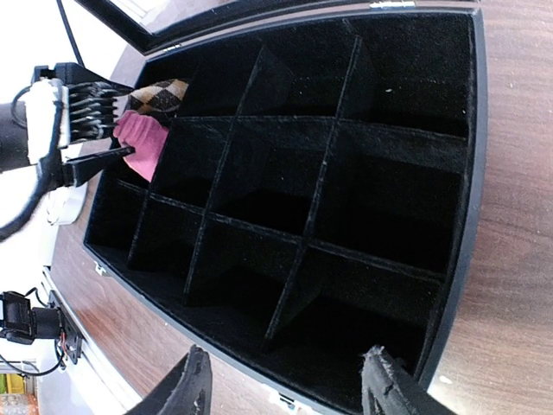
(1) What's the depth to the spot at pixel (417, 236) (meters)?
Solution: ~0.185m
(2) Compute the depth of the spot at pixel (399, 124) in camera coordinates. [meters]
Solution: ~0.207m
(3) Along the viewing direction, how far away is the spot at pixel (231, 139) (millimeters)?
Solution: ~219mm
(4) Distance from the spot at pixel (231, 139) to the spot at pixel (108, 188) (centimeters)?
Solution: ~17.9cm
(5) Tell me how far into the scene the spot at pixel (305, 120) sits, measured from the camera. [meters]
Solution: ~0.188m
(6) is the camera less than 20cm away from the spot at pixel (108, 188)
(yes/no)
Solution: no
